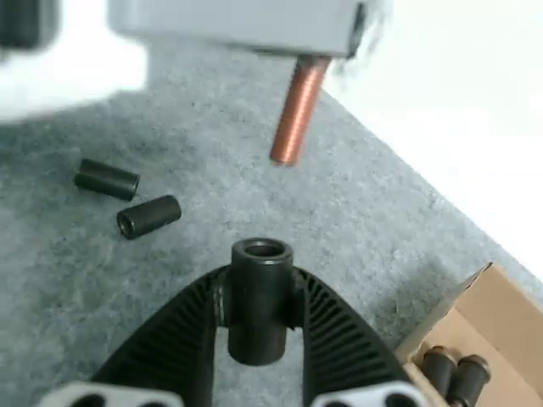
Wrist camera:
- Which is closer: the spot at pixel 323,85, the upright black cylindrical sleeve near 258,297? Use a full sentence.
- Of the spot at pixel 323,85 and the upright black cylindrical sleeve near 258,297, the camera is closer to the upright black cylindrical sleeve near 258,297.
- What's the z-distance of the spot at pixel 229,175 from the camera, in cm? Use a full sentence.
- The camera sees the spot at pixel 229,175 at a depth of 30.1 centimeters.
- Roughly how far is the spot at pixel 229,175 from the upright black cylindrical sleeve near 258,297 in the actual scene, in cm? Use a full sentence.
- The 3D distance between the spot at pixel 229,175 and the upright black cylindrical sleeve near 258,297 comes to 19.7 centimeters.
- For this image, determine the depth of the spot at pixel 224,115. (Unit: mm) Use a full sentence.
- The distance from the camera to the spot at pixel 224,115 is 355 millimeters.
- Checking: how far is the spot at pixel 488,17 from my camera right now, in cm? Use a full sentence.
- Looking through the camera, the spot at pixel 488,17 is about 37.5 centimeters away.
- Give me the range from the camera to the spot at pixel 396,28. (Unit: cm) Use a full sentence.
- The distance from the camera to the spot at pixel 396,28 is 43.0 centimeters.
